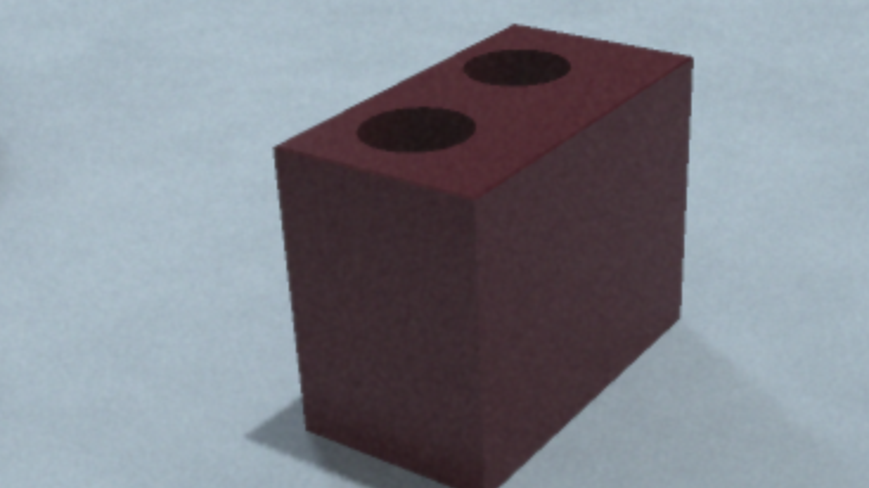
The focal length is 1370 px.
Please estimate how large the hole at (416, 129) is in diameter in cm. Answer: 2.2 centimetres.
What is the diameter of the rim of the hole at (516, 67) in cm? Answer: 2.2 centimetres.
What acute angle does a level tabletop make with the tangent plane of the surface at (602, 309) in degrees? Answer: 90°.
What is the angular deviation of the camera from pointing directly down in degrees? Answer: 63°.
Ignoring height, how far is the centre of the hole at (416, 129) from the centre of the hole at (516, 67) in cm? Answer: 3.7 centimetres.
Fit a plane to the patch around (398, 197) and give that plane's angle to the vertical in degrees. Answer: 0°.
